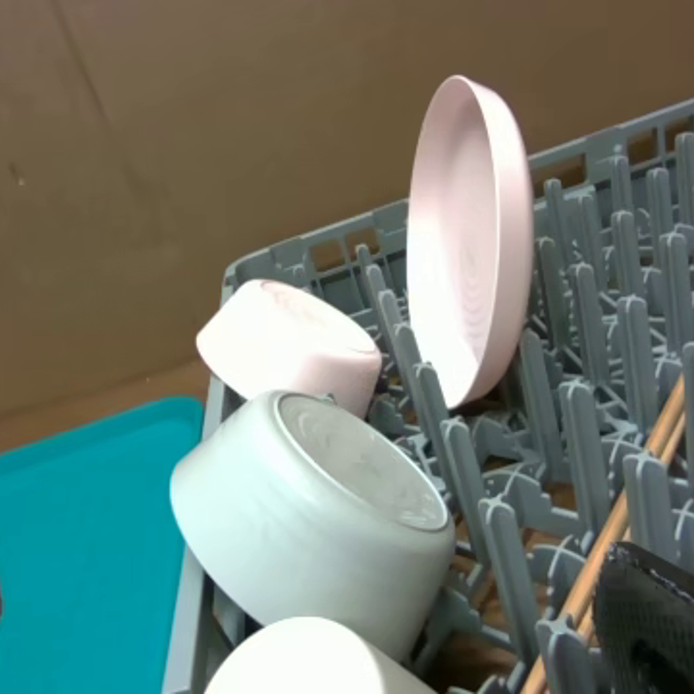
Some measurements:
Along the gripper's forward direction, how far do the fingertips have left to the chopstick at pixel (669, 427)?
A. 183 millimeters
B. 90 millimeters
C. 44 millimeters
A
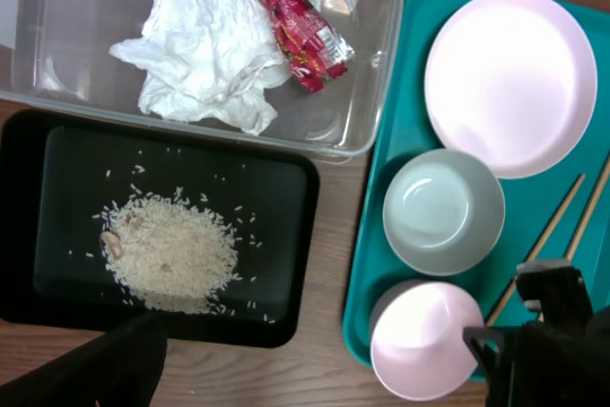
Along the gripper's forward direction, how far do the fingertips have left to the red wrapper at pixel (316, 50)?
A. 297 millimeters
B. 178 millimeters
A
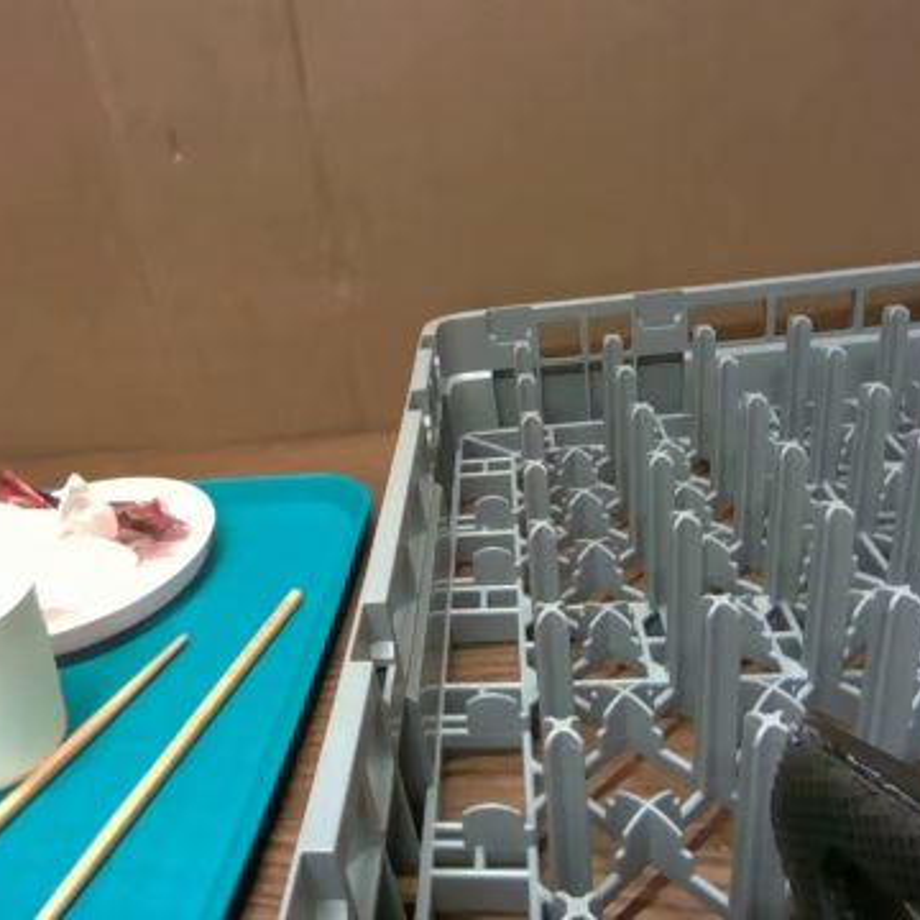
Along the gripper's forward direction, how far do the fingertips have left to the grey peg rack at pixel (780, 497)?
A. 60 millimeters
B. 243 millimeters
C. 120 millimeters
B
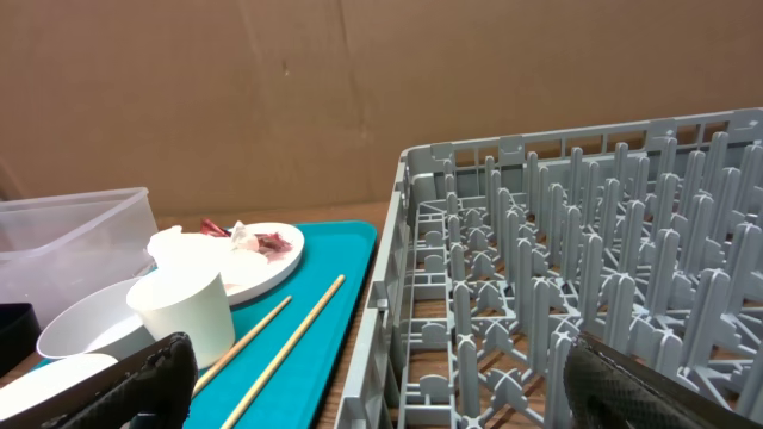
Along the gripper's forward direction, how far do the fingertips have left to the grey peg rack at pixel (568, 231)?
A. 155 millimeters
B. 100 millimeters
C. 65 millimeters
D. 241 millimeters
D
